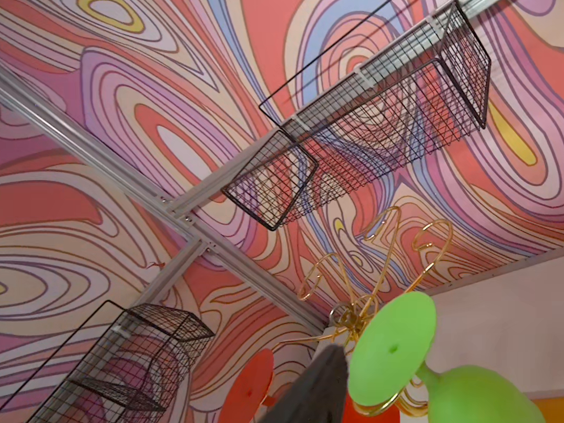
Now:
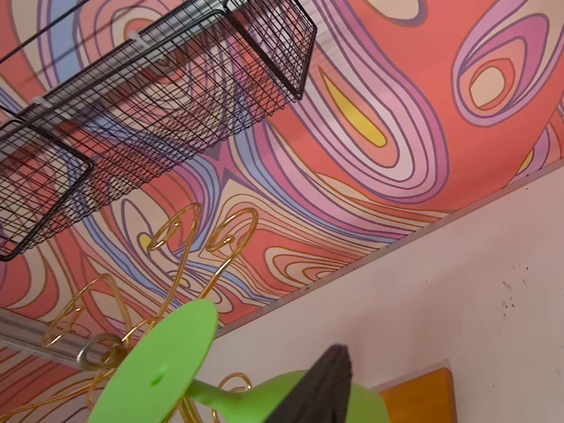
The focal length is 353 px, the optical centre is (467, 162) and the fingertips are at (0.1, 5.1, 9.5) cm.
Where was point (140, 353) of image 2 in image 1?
[377, 324]
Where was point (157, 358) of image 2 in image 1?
[392, 331]
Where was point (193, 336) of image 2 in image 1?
[419, 321]
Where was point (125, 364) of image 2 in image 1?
[367, 330]
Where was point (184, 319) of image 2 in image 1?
[409, 305]
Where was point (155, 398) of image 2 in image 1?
[395, 363]
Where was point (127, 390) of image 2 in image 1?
[372, 351]
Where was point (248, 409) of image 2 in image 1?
[446, 390]
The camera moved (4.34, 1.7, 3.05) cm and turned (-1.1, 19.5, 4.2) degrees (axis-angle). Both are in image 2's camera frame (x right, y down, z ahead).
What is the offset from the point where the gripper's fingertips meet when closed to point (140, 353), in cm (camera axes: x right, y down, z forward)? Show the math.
In image 1: (377, 324)
Lens distortion: small
Without the rotation = (377, 324) rotated by (1.1, -19.5, -4.2) degrees = (247, 352)
Disparity in x = 247 - 140 = 107 px
Pixels from centre = 247 - 467 = -220 px
Depth = (focal length * move right - pixels from centre * move ahead) / disparity = (353 * 4.34 - (-220) * 3.05) / 107 = (1532.02 - (-671)) / 107 = 2203.02 / 107 = 20.6 cm
Right of the camera ≈ -19.1 cm
Down from the camera ≈ 10.5 cm
Offset = (right, down, depth) - fingertips = (-19.1, 10.5, 20.6) - (0.1, 5.1, 9.5) = (-19.2, 5.4, 11.1) cm
Would the fingertips close on that exact spot? no
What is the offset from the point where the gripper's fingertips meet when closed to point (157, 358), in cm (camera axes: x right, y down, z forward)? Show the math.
In image 1: (392, 331)
Lens distortion: small
Without the rotation = (392, 331) rotated by (1.1, -19.5, -4.2) degrees = (268, 356)
Disparity in x = 268 - 157 = 111 px
Pixels from centre = 268 - 467 = -199 px
Depth = (focal length * move right - pixels from centre * move ahead) / disparity = (353 * 4.34 - (-199) * 3.05) / 111 = (1532.02 - (-606.95)) / 111 = 2138.97 / 111 = 19.3 cm
Right of the camera ≈ -16.9 cm
Down from the camera ≈ 10.0 cm
Offset = (right, down, depth) - fingertips = (-16.9, 10.0, 19.3) - (0.1, 5.1, 9.5) = (-17.0, 4.9, 9.8) cm
Would the fingertips close on that exact spot? no
